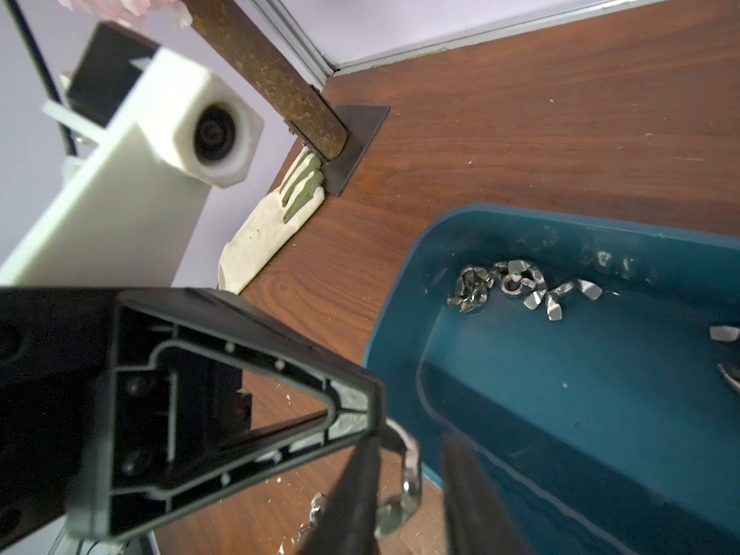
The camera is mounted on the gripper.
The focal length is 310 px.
Input: Shift needed to aim at the small silver metal wing nut at [412, 476], excluding any forward motion? Report lengths in centimeters.
Output: 0.4 cm to the right, then 0.7 cm down.
Input: Depth of the small silver metal wing nut at [412, 476] from the viewer?
A. 15.8 cm
B. 9.7 cm
Output: B
